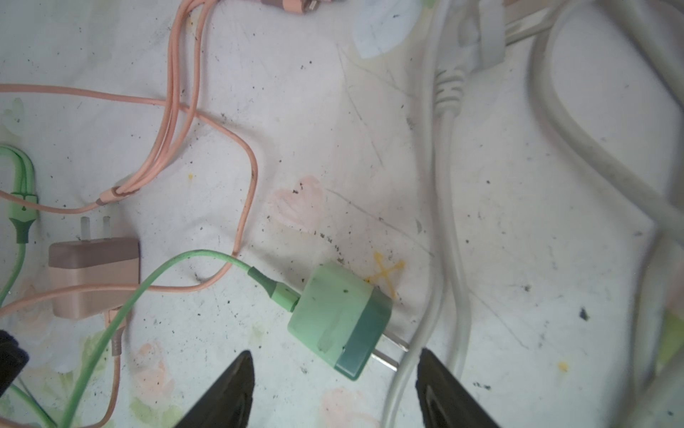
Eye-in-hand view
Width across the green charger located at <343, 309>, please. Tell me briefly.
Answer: My estimate is 0.045m.
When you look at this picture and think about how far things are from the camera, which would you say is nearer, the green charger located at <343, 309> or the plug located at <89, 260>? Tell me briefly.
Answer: I'd say the green charger.
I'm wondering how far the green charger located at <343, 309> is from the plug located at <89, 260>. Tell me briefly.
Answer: Looks like 0.164m.
